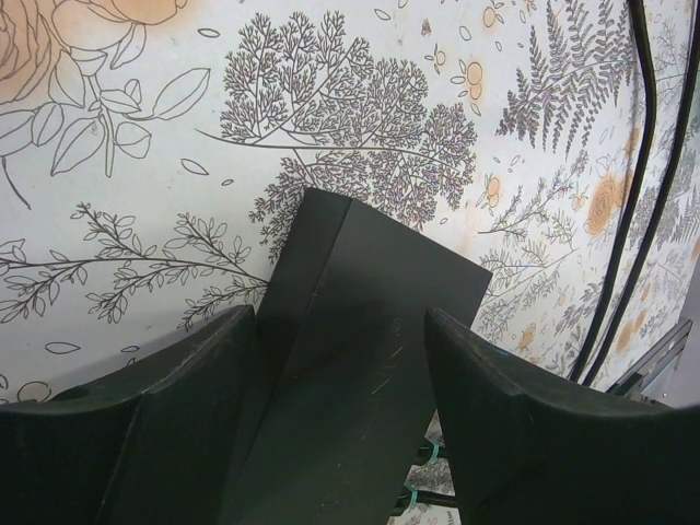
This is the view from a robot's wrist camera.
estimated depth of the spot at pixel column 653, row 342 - 0.561 meters.
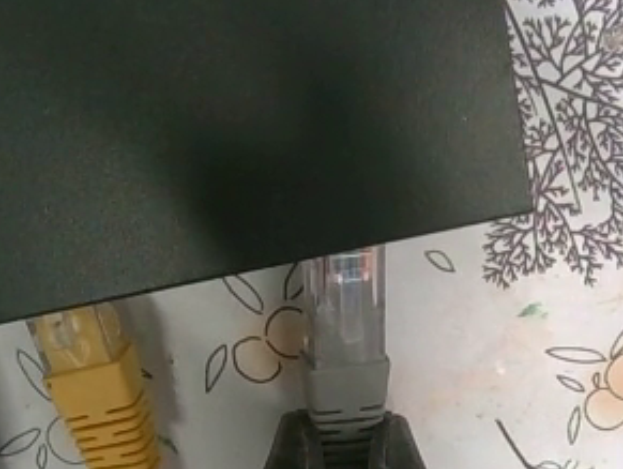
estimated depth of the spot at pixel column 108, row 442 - 0.137 meters.
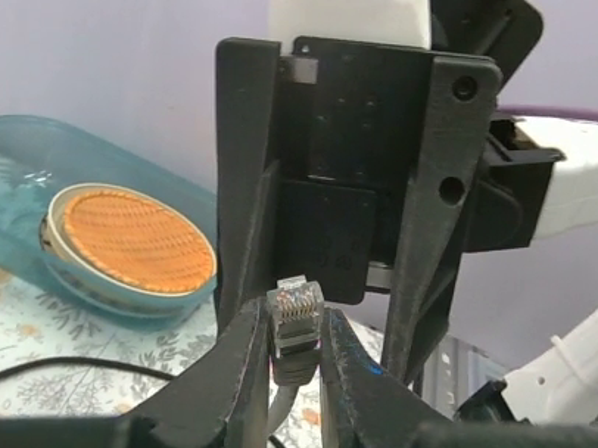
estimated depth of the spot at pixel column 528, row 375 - 0.491 meters.
